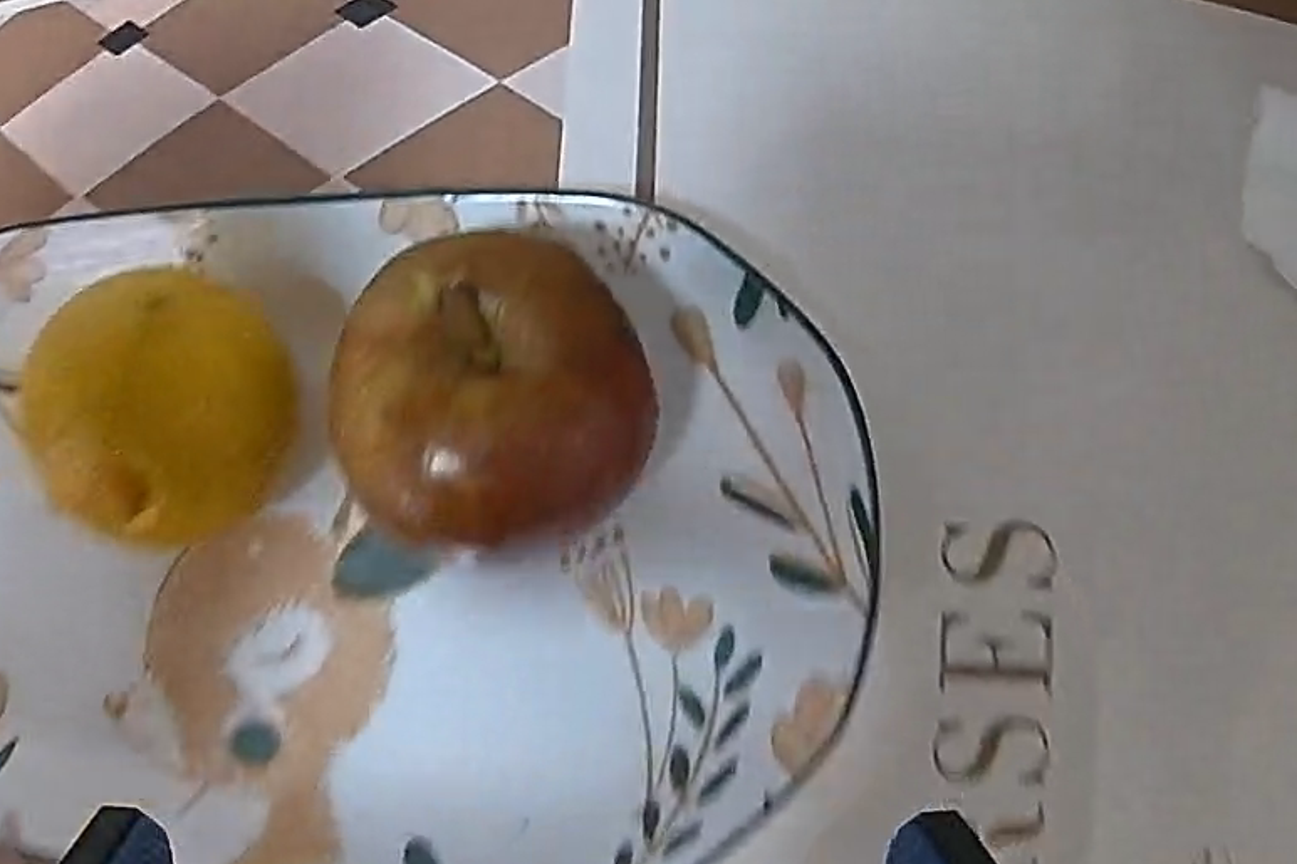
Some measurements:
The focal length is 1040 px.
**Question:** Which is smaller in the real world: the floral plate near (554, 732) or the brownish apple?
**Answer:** The brownish apple.

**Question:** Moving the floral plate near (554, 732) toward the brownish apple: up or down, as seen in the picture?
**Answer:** Up.

